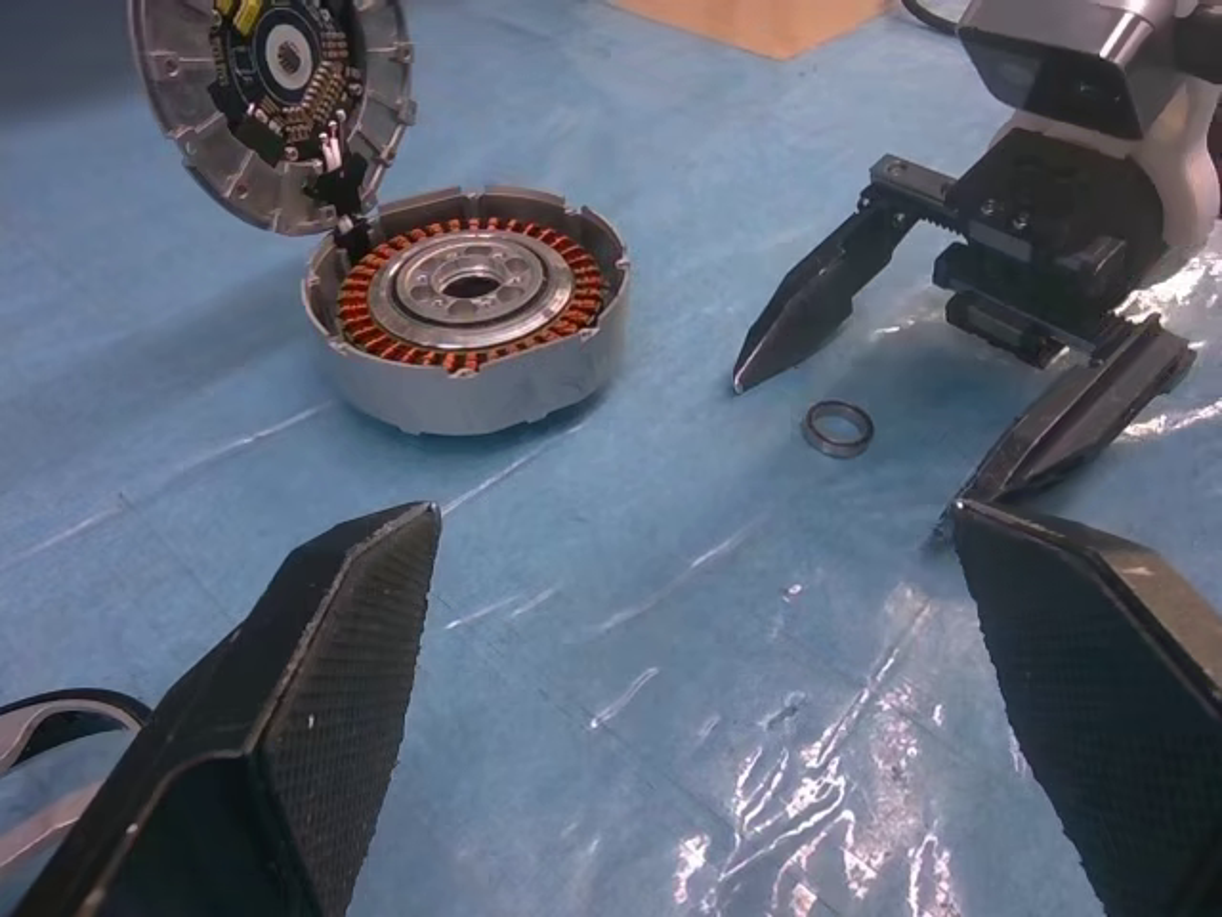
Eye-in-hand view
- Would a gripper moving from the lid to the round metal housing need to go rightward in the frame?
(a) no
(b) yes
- b
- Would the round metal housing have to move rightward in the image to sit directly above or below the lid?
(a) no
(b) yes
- a
